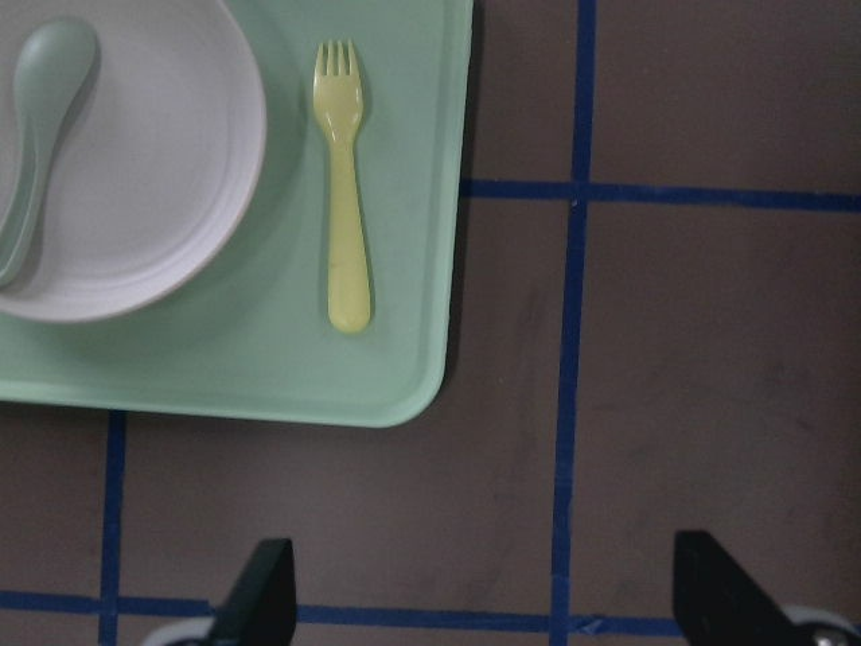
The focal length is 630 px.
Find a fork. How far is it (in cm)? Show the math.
Pixel: (345, 187)
Endpoints: (334, 41), (355, 333)
Size in pixels = √((355 − 334)² + (333 − 41)²) = 293 px
Real size ≈ 15.6 cm
Distance from the camera = focal length × real size / size in pixels = 630 × 15.6 / 293 = 33.5 cm
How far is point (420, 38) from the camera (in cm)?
33.3
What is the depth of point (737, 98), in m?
0.336
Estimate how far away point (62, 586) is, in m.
0.335
